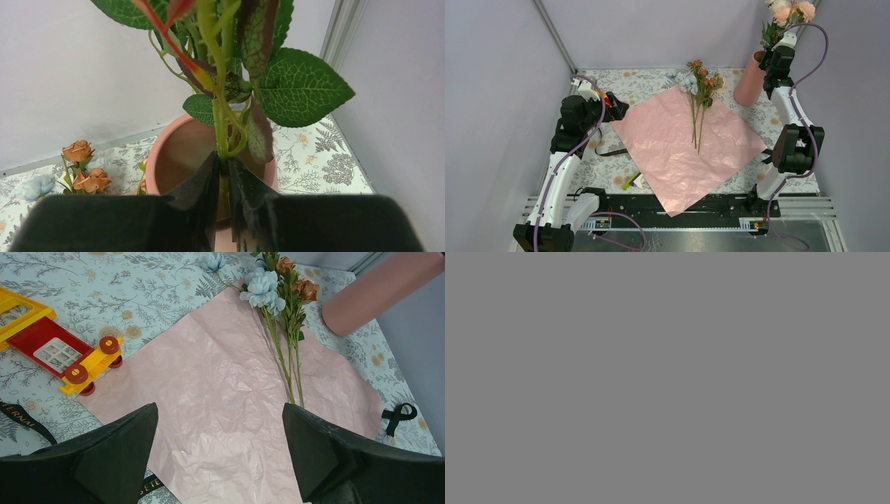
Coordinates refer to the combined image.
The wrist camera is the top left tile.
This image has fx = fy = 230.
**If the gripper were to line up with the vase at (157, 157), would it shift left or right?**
left

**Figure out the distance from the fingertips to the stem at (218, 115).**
4.3 cm

